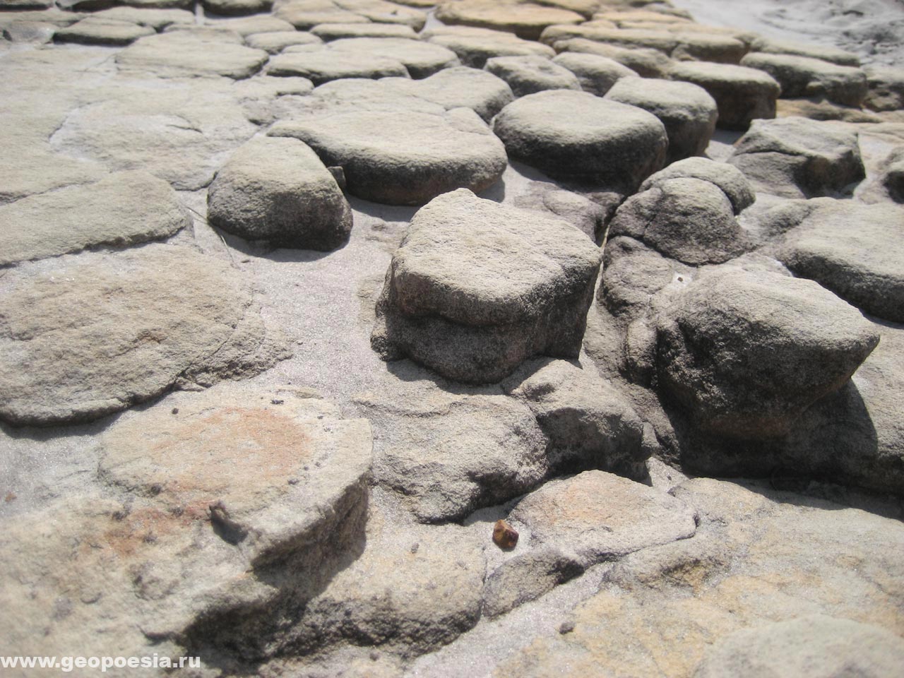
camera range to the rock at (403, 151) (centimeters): 192.9
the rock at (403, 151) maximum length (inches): 15.7
